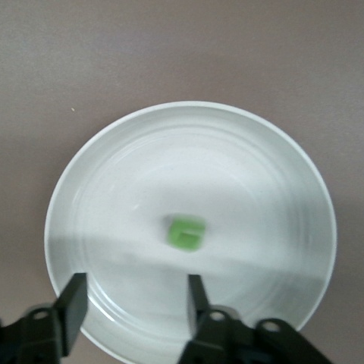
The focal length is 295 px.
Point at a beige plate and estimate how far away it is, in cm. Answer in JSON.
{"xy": [103, 159], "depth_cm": 20.1}
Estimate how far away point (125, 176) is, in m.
0.21
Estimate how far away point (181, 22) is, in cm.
19.9
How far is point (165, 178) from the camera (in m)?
0.21
